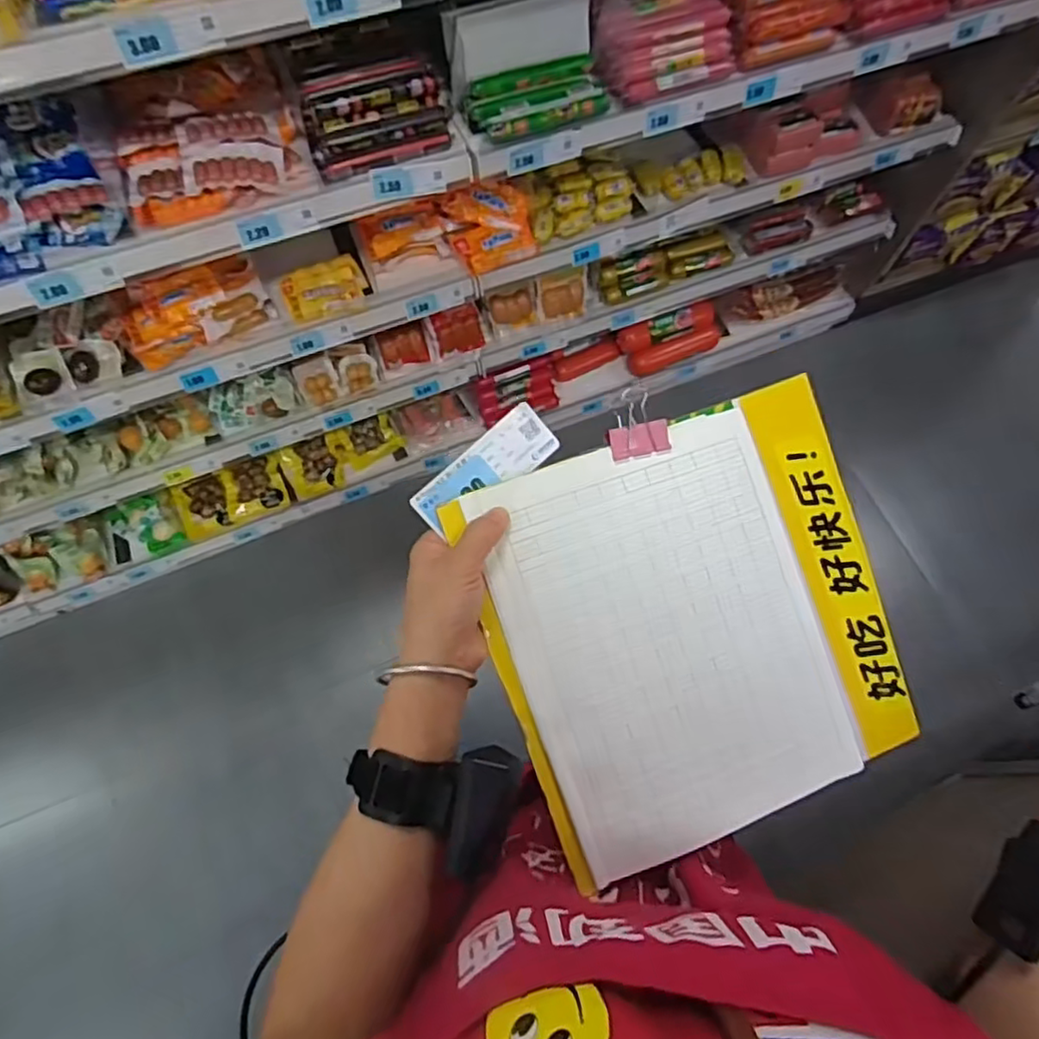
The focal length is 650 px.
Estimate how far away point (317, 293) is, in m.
1.032
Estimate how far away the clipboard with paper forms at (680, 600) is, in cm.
43.0
